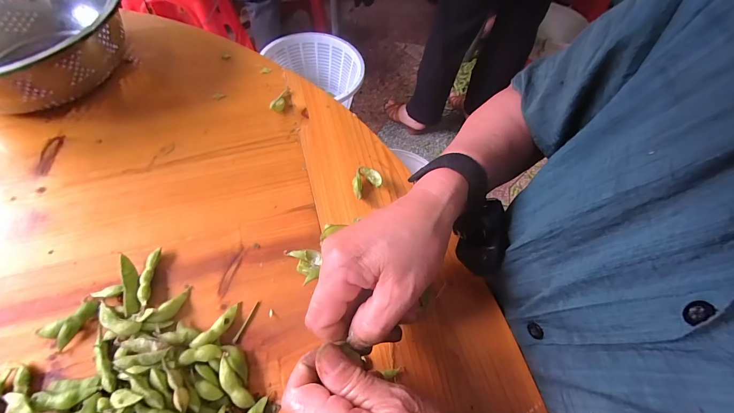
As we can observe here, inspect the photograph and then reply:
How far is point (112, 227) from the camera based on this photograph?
0.289 metres

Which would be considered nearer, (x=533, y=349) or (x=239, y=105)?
(x=533, y=349)

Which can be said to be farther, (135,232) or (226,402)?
(135,232)

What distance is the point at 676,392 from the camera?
0.495 ft

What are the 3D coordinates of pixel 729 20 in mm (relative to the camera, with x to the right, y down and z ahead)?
(172, -88, 148)

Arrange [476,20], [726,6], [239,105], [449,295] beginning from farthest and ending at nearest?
[476,20] > [239,105] > [449,295] > [726,6]

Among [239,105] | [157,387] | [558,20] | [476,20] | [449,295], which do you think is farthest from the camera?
[558,20]

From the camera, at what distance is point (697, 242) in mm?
144

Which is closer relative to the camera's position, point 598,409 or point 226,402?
point 598,409

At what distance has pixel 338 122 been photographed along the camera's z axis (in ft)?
1.195

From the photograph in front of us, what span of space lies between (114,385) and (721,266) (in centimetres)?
36.0

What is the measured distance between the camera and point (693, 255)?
0.483 feet

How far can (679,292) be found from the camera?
0.498ft

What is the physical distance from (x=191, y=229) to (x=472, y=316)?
269mm

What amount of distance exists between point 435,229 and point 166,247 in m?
0.241

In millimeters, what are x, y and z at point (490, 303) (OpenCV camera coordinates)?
(110, 86, 278)

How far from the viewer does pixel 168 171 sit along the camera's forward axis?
31.7 centimetres

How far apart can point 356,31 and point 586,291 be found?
161.1cm

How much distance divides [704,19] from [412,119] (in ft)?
3.762

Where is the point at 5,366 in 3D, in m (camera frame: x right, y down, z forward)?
(-0.272, 0.121, 0.234)

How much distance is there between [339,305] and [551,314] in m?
0.146

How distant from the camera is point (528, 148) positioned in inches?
11.87

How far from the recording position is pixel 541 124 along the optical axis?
0.270 meters
